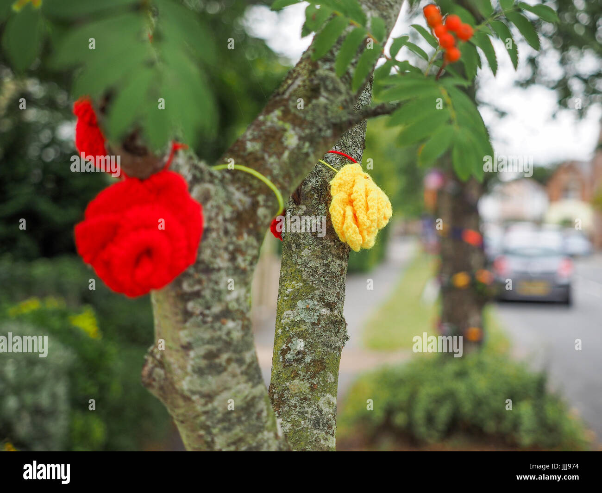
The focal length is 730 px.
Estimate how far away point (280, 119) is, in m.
0.594
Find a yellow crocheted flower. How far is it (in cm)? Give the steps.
Location: (357, 207)
Endpoints: (349, 164), (365, 248)
Span in pixels = √((365 − 349)² + (248 − 164)²) = 86 px
Real span ≈ 7.9 cm
Distance = focal length × real span ÷ span in pixels = 730 × 7.9 ÷ 86 = 67.1 cm
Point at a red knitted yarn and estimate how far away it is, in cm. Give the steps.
Location: (140, 232)
Endpoints: (93, 267), (191, 197)
Span in pixels = √((191 − 93)² + (267 − 197)²) = 120 px
Real span ≈ 8.8 cm
Distance = focal length × real span ÷ span in pixels = 730 × 8.8 ÷ 120 = 53.5 cm
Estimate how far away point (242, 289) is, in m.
0.569
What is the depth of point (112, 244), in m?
0.534
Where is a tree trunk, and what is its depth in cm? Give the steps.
Location: (312, 310)
Endpoints: (297, 449), (369, 85)
Span in pixels = √((369 − 297)² + (449 − 85)²) = 371 px
Real span ≈ 35.6 cm
Distance = focal length × real span ÷ span in pixels = 730 × 35.6 ÷ 371 = 70.0 cm
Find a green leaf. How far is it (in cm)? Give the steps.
Location: (103, 39)
Endpoints: (51, 57), (144, 22)
Span in pixels = √((144 − 51)² + (57 − 22)²) = 99 px
Real span ≈ 6.4 cm
Distance = focal length × real span ÷ span in pixels = 730 × 6.4 ÷ 99 = 47.2 cm
